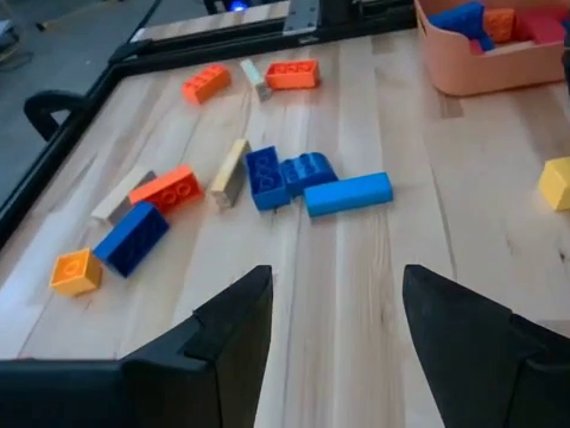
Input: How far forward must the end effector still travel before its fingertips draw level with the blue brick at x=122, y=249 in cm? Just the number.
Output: 20.9
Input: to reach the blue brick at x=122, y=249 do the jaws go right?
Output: No.
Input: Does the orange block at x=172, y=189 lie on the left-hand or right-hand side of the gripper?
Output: left
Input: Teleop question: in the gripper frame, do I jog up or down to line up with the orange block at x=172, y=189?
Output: down
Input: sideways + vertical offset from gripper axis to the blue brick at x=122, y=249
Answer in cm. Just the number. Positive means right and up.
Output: (-16.7, -8.5)
